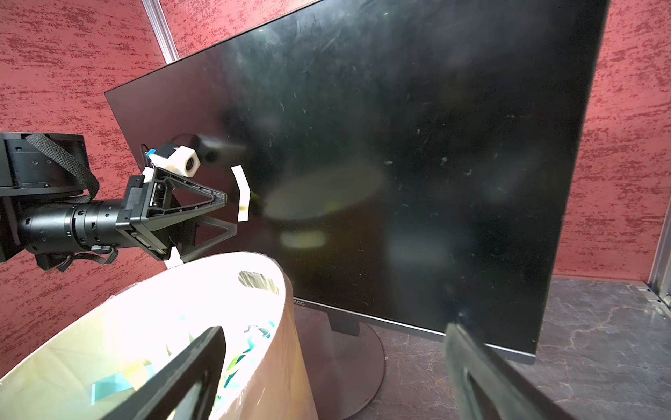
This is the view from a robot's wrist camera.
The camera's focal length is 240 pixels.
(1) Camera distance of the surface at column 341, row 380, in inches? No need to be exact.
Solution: 17 in
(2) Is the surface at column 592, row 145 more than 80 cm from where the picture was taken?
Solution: no
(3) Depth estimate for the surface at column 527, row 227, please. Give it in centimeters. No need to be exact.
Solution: 21 cm
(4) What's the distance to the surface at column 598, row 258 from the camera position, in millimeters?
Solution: 506 mm
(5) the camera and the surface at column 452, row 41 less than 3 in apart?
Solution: no
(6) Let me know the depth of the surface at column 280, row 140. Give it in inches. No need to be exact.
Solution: 11 in
